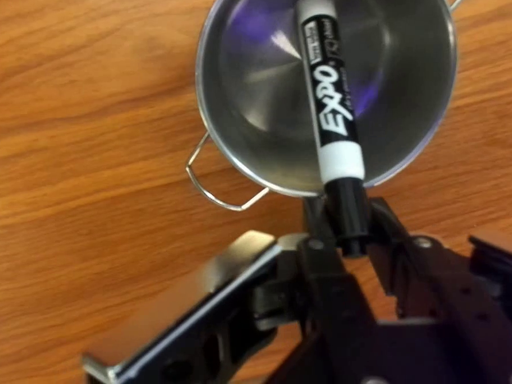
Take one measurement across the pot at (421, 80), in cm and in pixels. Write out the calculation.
Actual size ≈ 9.5 cm
Edge pixels: (196, 83), (454, 83)
Size in pixels = 454 - 196 = 258 px
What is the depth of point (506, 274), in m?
0.118
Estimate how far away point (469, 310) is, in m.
0.089
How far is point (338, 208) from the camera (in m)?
0.152
